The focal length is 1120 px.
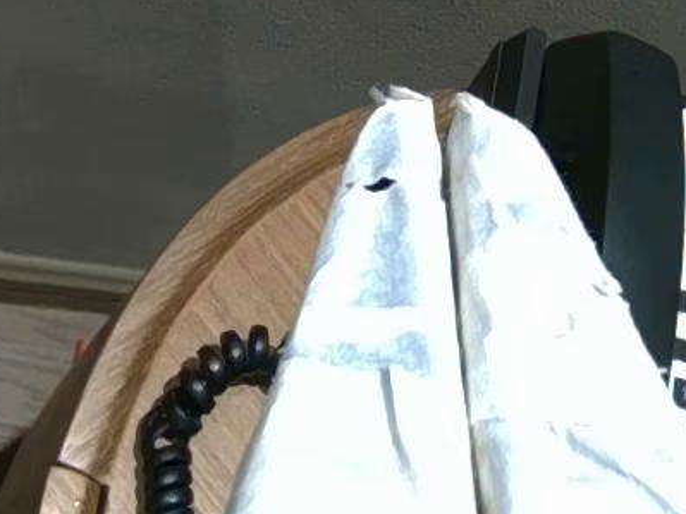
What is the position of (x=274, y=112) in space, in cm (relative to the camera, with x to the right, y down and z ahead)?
(-4.0, -8.6, 64.7)

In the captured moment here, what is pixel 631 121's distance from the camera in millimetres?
367

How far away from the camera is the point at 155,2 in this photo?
529mm

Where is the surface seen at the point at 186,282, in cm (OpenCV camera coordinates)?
(-5.2, 0.8, 37.3)

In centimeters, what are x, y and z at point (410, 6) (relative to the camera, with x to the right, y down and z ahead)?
(3.3, -12.6, 54.7)

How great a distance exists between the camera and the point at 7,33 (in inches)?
21.56

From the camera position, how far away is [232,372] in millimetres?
365

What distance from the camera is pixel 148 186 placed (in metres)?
0.736

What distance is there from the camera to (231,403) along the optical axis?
366mm

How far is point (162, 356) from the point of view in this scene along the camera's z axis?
35.8 centimetres

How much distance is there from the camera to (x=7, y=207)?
76.3 cm

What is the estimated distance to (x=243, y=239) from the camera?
389 mm
